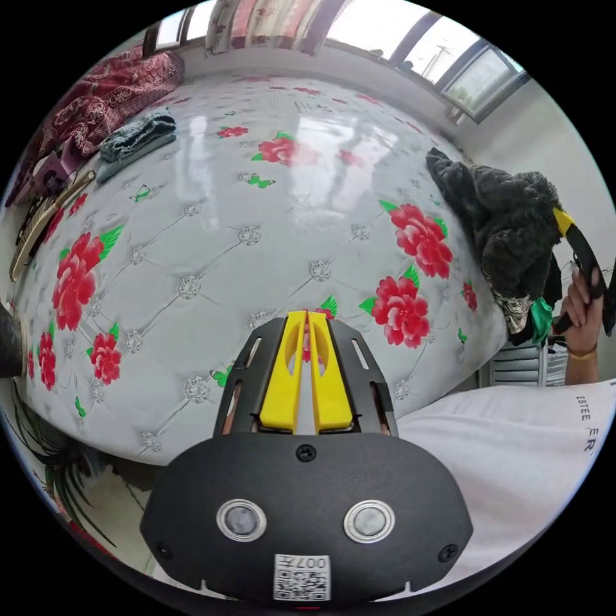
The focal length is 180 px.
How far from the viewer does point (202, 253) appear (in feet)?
0.79

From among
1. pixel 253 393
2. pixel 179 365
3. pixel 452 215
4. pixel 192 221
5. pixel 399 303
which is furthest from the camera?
pixel 452 215

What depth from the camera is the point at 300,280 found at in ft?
0.89

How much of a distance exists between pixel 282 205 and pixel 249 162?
0.15m

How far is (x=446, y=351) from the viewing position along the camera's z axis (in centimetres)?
31.5

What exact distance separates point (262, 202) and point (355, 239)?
0.598 ft

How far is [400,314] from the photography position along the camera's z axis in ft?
0.99

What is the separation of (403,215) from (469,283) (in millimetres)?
276

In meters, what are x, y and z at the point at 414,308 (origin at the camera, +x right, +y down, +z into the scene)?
(0.204, -0.008, 0.314)

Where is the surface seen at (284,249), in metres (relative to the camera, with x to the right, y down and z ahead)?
(-0.039, -0.099, 0.274)

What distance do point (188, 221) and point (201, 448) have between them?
32.8 cm

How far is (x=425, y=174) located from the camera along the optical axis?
45.4 centimetres

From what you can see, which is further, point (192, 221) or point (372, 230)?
point (372, 230)

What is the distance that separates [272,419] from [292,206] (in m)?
0.33

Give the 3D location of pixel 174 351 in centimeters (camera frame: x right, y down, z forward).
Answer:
(-18.6, 5.5, 20.3)

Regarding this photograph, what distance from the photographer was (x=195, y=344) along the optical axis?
0.702ft

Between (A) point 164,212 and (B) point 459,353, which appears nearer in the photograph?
(A) point 164,212

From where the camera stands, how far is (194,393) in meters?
0.20

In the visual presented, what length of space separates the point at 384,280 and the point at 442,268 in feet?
0.66

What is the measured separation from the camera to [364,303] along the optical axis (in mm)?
290

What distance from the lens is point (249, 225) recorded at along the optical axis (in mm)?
267

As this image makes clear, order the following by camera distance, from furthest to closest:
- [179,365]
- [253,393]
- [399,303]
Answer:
[399,303] > [179,365] > [253,393]
